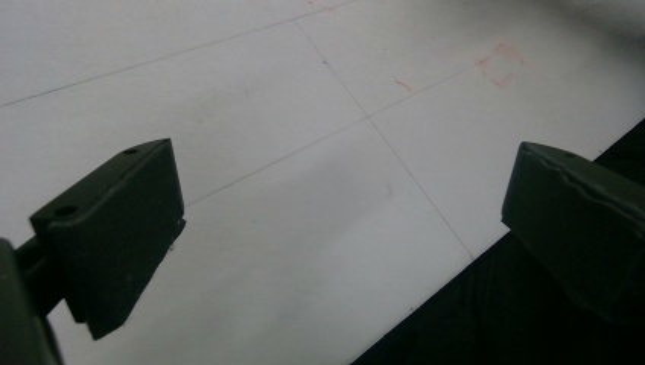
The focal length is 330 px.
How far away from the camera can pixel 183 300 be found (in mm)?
151

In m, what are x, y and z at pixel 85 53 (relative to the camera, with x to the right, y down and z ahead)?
(-0.137, -0.075, 0.189)

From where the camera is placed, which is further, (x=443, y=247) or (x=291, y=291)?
(x=443, y=247)

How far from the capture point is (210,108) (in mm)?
193

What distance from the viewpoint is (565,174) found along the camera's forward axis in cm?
7.1

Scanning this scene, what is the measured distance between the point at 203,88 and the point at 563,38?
31.6 centimetres

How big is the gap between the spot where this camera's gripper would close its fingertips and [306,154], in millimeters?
89

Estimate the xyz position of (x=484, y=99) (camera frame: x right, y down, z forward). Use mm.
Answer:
(121, -62, 246)

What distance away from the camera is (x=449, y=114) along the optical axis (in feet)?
0.760

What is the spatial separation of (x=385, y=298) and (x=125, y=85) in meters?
0.186

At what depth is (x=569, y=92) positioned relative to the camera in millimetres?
271

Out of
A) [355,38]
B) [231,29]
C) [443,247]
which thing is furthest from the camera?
[355,38]

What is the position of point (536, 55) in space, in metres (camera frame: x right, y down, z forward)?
(0.182, -0.109, 0.280)

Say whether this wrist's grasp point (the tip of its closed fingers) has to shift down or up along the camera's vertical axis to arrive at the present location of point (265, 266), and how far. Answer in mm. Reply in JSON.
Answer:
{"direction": "down", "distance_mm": 47}

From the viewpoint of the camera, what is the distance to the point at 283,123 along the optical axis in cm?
20.0

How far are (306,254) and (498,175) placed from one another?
14.2cm

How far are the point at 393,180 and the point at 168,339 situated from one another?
143 mm

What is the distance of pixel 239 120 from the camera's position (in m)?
0.194

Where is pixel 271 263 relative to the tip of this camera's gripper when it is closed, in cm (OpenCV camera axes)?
(-3.0, 4.5, 5.8)

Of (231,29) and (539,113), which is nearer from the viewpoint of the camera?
(231,29)

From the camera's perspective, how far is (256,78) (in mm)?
209

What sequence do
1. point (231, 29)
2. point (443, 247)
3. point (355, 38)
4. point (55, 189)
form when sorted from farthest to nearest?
point (355, 38) → point (231, 29) → point (443, 247) → point (55, 189)

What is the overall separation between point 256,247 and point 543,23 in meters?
0.324

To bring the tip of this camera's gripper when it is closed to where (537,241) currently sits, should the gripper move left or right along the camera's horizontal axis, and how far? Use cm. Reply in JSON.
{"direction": "right", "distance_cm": 4.7}

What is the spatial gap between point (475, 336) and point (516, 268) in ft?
0.163

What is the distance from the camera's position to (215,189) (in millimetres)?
175

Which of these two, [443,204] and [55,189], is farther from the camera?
[443,204]
